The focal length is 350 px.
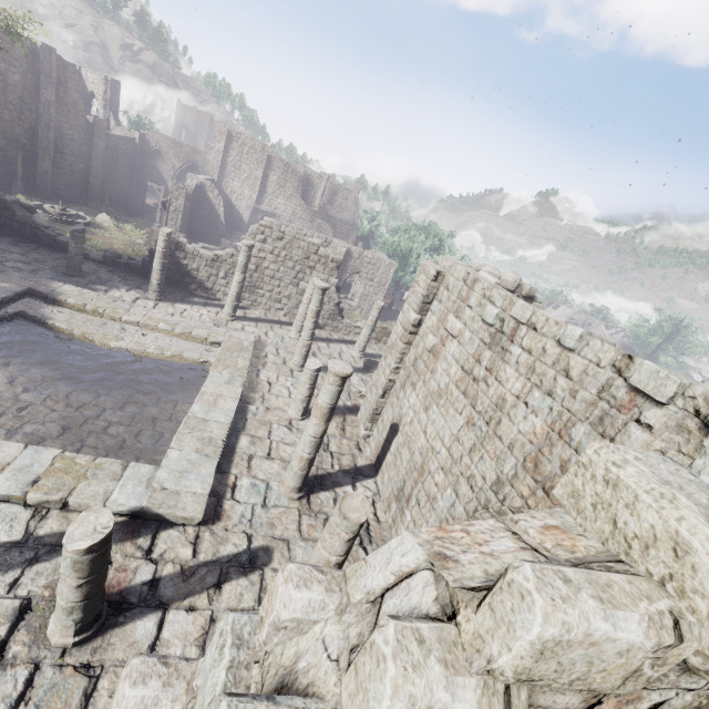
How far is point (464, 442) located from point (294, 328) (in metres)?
12.5

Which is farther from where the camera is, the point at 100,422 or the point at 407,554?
the point at 100,422

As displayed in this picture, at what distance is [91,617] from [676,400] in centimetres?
863

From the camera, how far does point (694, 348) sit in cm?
5381

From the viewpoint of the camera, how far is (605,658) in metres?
1.08

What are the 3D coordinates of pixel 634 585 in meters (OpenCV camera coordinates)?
(0.93, 0.77, 1.18)

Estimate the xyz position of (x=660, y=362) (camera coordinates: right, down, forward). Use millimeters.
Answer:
(48874, 1326, 56562)

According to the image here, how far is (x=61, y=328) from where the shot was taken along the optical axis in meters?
12.7

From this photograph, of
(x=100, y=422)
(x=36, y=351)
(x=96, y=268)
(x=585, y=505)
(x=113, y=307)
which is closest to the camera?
(x=585, y=505)

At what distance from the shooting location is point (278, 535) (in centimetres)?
830

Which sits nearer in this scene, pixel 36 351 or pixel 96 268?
pixel 36 351

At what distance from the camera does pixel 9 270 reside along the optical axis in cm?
1376

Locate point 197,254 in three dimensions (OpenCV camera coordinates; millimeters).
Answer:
(-8256, -5281, 18672)

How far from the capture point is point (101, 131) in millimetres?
36625

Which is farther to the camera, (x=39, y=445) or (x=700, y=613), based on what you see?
(x=39, y=445)

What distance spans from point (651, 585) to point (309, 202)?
200 feet

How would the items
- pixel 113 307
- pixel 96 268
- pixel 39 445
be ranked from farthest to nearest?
pixel 96 268, pixel 113 307, pixel 39 445

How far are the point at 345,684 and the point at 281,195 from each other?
51.5 meters

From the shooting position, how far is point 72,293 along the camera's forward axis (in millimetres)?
13891

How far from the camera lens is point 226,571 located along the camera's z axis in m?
7.12

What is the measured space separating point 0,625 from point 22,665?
0.72m

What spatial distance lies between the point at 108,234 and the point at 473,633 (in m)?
35.7

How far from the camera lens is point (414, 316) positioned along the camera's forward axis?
10.9 metres
